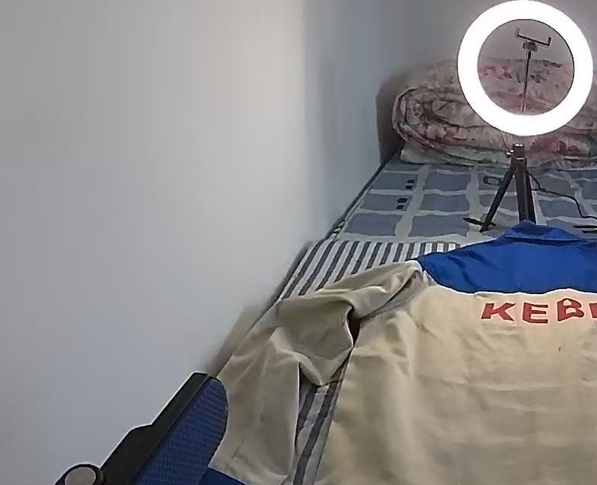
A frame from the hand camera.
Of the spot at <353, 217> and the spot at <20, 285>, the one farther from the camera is the spot at <353, 217>.
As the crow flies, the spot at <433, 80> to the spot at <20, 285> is 128.2 cm.
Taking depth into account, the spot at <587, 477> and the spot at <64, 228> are 52.7 cm apart.
